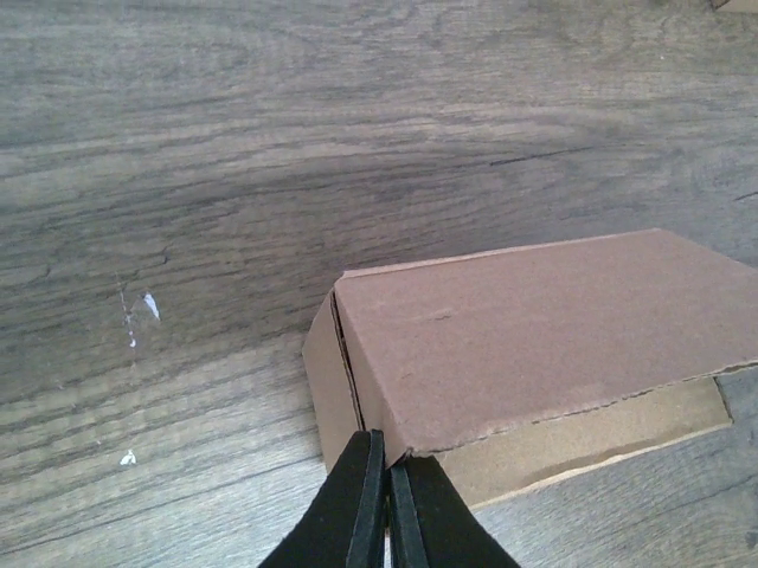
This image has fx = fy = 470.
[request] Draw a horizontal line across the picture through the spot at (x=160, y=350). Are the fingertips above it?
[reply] No.
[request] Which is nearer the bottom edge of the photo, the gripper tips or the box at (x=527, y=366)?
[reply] The gripper tips.
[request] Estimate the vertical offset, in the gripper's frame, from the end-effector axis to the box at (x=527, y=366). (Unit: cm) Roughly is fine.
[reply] Up: 2 centimeters.
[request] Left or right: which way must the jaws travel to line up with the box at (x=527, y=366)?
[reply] Right.
